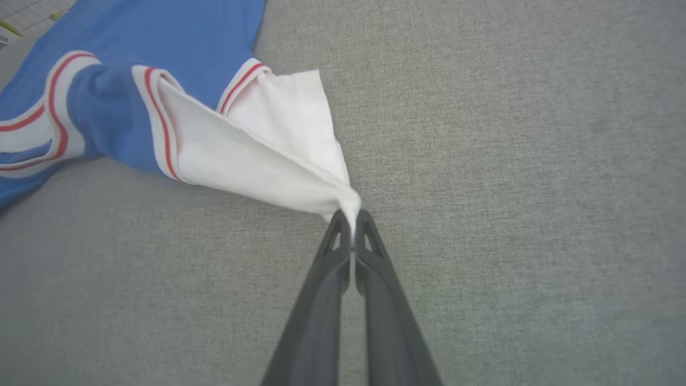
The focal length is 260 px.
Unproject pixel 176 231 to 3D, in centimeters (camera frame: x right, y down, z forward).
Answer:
(-10.8, 2.6, 16.9)

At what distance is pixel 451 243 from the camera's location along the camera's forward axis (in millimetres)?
131

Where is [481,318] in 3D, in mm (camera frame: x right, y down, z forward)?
(64, 60, 122)

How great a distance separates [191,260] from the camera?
0.528ft

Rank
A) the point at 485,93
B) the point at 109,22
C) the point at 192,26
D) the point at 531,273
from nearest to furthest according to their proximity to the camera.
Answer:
the point at 531,273 < the point at 485,93 < the point at 192,26 < the point at 109,22

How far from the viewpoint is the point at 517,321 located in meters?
0.12

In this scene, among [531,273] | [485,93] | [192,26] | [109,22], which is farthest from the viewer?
[109,22]

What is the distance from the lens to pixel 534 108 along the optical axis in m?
0.15

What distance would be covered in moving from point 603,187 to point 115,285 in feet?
0.96

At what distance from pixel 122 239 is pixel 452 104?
0.765ft

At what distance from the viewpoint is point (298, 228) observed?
5.91 inches

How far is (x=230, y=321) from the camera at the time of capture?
0.478 feet

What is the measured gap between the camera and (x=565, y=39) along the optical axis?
0.16 metres

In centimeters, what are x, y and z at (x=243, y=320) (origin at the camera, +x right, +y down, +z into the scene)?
(-5.5, 7.2, 14.4)

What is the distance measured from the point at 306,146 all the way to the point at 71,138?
0.563 feet

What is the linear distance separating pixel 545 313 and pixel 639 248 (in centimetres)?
5.5

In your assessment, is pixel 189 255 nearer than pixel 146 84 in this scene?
No

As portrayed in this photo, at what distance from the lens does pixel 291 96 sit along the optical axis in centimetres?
15.8

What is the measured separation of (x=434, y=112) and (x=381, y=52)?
0.191ft

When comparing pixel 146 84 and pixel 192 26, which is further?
pixel 192 26

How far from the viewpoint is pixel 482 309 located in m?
0.12

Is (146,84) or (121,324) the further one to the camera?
(121,324)

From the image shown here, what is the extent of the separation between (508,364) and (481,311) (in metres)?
0.03
